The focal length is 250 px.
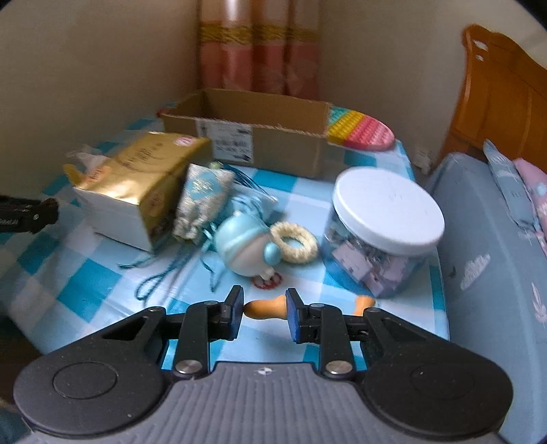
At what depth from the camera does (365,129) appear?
443 mm

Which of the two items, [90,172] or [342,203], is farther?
[90,172]

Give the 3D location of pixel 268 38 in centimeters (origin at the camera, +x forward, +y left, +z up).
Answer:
(51.3, -0.5, 50.7)

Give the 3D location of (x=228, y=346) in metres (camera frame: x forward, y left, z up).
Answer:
(0.163, 0.026, -0.078)

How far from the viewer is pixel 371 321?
0.08 meters

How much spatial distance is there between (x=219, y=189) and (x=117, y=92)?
38.6 centimetres

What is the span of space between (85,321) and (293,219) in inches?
8.68

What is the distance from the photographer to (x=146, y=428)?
0.03 m

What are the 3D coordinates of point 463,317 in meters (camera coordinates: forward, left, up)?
(0.488, -0.515, -0.216)

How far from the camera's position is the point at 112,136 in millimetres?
414

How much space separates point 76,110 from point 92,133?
0.06 m

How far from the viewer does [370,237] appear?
160 millimetres

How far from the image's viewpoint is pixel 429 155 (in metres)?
1.01

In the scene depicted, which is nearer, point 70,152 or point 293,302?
point 293,302

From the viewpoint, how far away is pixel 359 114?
0.50 metres

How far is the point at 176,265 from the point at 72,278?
0.11 meters

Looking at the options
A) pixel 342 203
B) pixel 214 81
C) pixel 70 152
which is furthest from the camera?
pixel 214 81

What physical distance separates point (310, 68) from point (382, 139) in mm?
652

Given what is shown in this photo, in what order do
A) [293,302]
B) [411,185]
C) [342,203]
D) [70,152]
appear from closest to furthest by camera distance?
[293,302] < [342,203] < [411,185] < [70,152]

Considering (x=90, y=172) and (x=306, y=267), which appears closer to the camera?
(x=306, y=267)

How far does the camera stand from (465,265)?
0.56 metres

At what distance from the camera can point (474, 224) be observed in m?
0.56

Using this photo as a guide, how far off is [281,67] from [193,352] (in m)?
0.73
